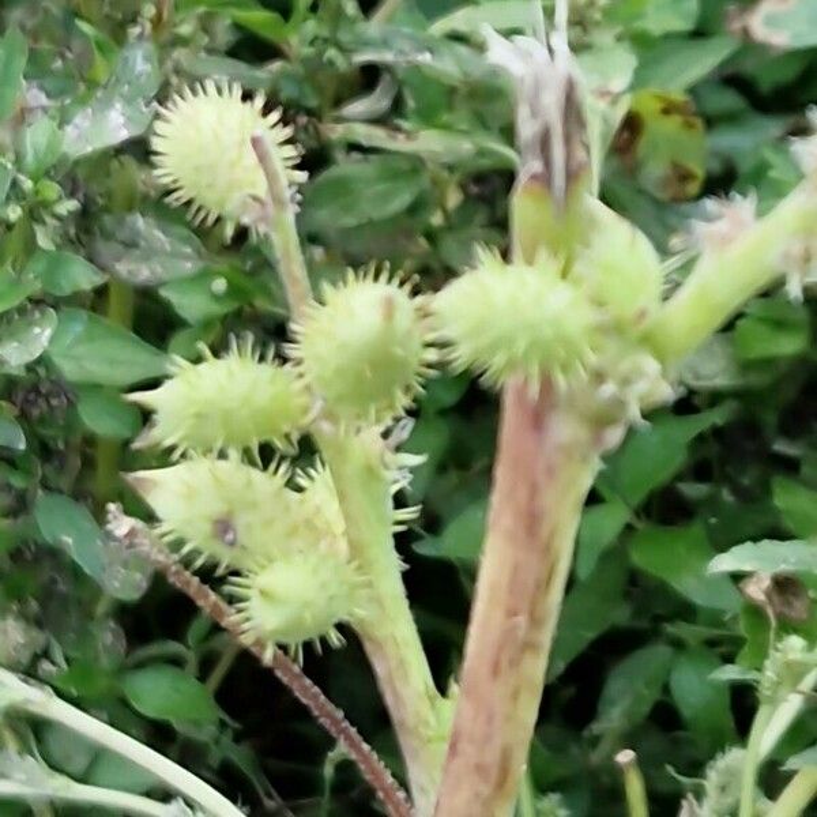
[request] Depth reading at point column 4, row 243 in centimeters?
[reply] roughly 34.5 cm
[request] Depth reading at the reddish brown stem at column 516, row 598 in centimeters?
[reply] roughly 26.7 cm
[request] Depth reading at the thin twig at column 283, row 228 in centimeters?
[reply] roughly 27.1 cm
[request] Depth reading at the spiny bur at column 226, row 403 in centimeters?
[reply] roughly 26.8 cm
[request] Depth reading at point column 294, row 539 in centimeters?
[reply] roughly 28.1 cm
[request] Depth reading at point column 2, row 149 in centimeters?
[reply] roughly 34.3 cm
[request] Where along the depth axis is point column 117, row 225, counting from the camera in centimeters?
[reply] roughly 35.3 cm
